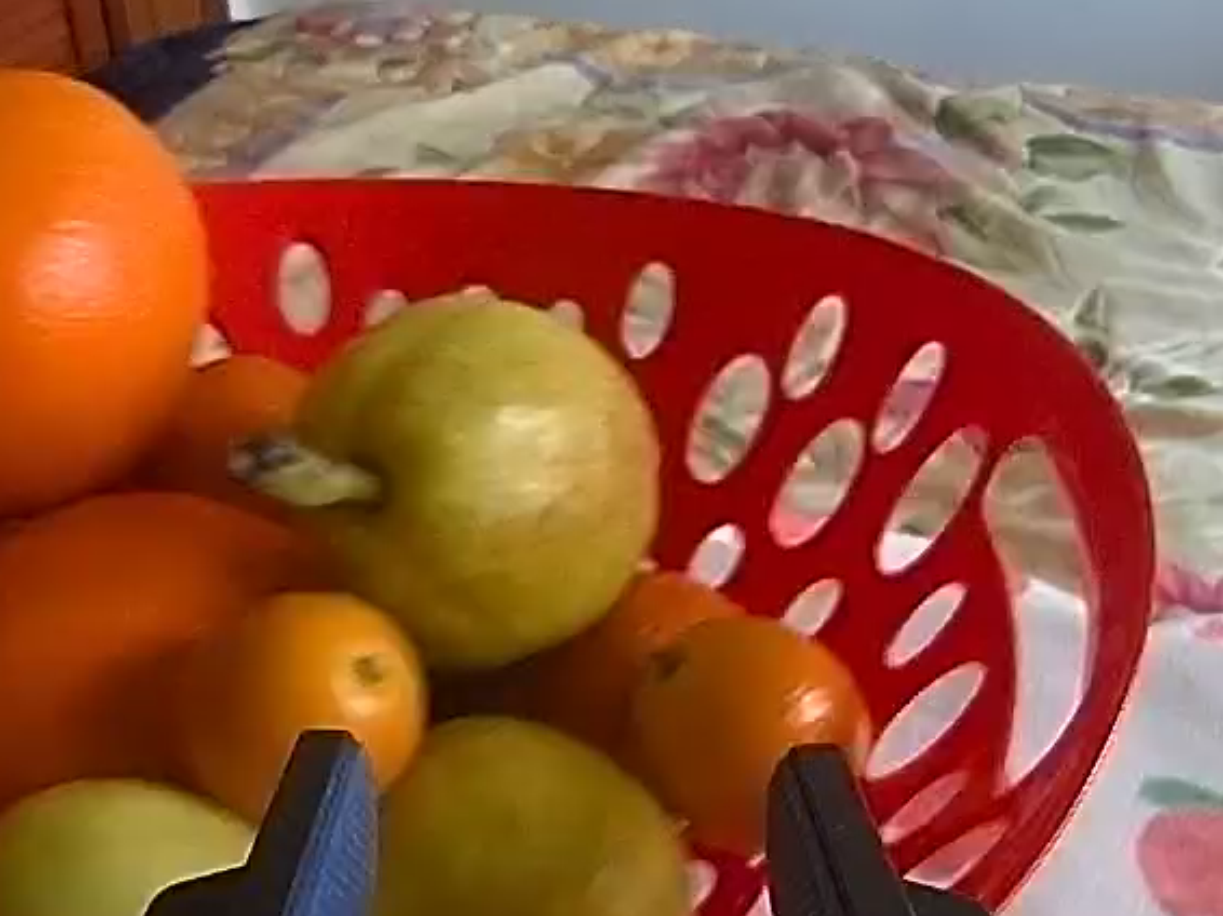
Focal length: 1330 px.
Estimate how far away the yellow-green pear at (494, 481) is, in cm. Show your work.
Physical size ≈ 5.6 cm
Edges: (356, 340), (613, 603)
Apparent size = sqrt((613 - 356)^2 + (603 - 340)^2) = 368 px
Depth = focal length * physical size / apparent size = 1330 * 5.6 / 368 = 20.2 cm
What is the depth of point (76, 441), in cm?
20.7
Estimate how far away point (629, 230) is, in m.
0.282
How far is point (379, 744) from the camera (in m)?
0.170
